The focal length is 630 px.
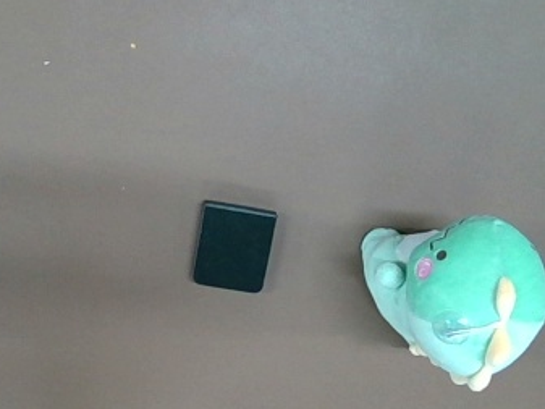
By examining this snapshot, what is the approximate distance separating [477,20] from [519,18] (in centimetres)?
3.7

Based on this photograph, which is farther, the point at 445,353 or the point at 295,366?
the point at 295,366

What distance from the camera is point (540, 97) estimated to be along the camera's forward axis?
627mm

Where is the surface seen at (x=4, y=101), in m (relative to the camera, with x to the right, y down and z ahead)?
(-0.257, -0.100, 0.581)

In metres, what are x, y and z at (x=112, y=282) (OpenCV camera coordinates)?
(-0.164, 0.079, 0.622)

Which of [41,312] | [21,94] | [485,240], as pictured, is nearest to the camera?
[485,240]

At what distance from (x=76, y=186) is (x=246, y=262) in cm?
18.4

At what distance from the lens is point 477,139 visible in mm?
629

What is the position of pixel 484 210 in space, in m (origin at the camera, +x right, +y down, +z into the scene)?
(0.203, 0.008, 0.642)

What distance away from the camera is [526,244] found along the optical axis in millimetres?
486

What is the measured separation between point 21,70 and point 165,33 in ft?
0.462

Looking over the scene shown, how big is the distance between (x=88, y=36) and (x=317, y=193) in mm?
263

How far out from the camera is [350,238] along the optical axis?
63.6 centimetres

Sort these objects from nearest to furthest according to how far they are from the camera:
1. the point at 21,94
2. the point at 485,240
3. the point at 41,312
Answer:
the point at 485,240, the point at 21,94, the point at 41,312

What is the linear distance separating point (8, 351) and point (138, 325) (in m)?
0.143

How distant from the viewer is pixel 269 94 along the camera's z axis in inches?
23.79

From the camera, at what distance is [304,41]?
0.598m

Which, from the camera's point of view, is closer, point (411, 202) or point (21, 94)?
point (21, 94)

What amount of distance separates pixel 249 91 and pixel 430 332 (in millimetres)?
273

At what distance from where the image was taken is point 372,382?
667mm

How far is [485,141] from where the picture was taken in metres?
0.630

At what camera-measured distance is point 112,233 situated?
2.014ft

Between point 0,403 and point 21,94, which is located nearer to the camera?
point 21,94
